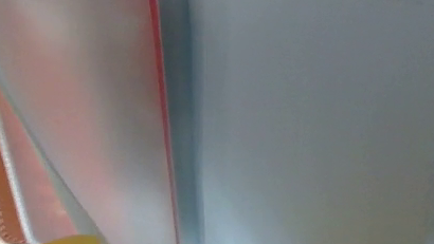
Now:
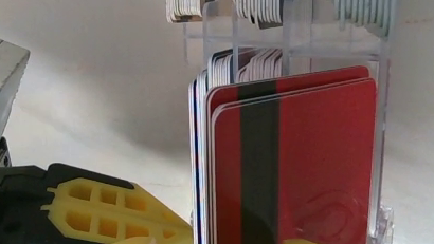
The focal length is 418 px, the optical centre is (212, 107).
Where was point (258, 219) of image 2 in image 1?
moved
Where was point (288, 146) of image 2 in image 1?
moved
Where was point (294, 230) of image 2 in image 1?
moved
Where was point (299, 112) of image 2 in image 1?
moved
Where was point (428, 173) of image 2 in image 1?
out of view
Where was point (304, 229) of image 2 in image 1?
moved
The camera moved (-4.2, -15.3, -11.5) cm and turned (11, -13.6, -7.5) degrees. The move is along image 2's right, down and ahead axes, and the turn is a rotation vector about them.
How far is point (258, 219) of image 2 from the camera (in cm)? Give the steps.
In image 1: it moved, so can't triangulate
Depth by eye: about 9.3 cm
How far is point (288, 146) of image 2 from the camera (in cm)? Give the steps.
In image 1: it moved, so can't triangulate
Depth by eye: about 9.1 cm
